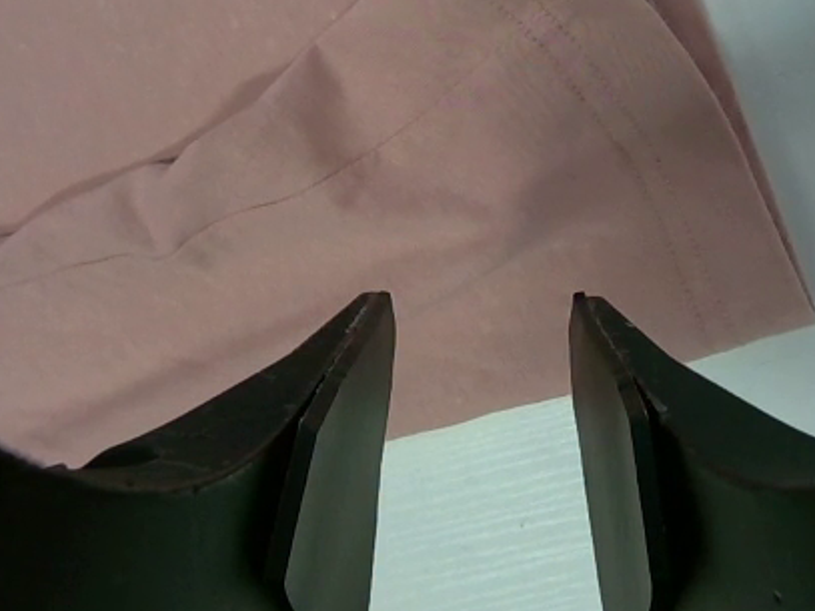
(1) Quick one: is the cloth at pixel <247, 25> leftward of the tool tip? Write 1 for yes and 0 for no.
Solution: 1
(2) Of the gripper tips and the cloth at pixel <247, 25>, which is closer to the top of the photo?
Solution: the cloth at pixel <247, 25>
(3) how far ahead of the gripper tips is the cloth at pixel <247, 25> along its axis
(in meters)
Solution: 0.087
